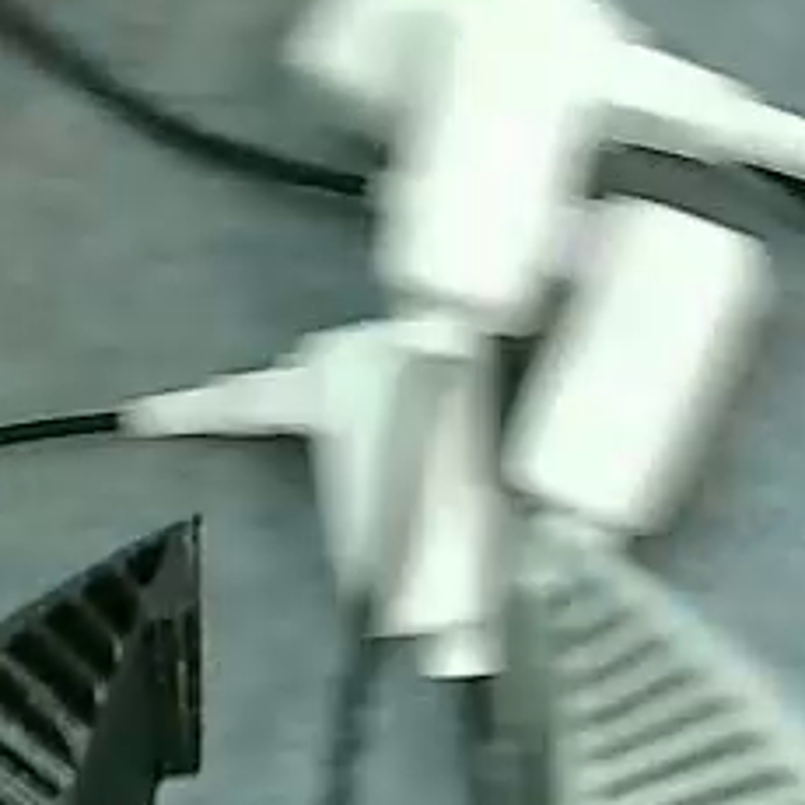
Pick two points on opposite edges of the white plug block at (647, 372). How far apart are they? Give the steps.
True size ≈ 3.0 cm
Edge pixels: (549, 336), (727, 401)
Size in the image = √((727 - 549)² + (401 - 336)²) = 189 px
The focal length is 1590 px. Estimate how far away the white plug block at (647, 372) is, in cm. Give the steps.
Distance from the camera = focal length × true size / size in the image = 1590 × 3.0 / 189 = 25.2 cm
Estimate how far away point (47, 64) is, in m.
0.311
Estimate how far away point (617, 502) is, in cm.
25.1
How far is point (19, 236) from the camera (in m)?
0.302
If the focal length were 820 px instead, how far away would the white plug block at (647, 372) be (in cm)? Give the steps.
Distance from the camera = focal length × true size / size in the image = 820 × 3.0 / 189 = 13.0 cm
